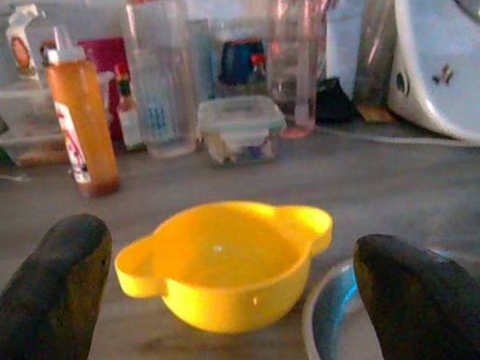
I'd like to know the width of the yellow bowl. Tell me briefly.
I'd estimate 11.1 centimetres.
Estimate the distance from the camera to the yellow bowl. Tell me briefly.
Roughly 28.0 centimetres.
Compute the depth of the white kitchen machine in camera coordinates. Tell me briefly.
47.0 centimetres.
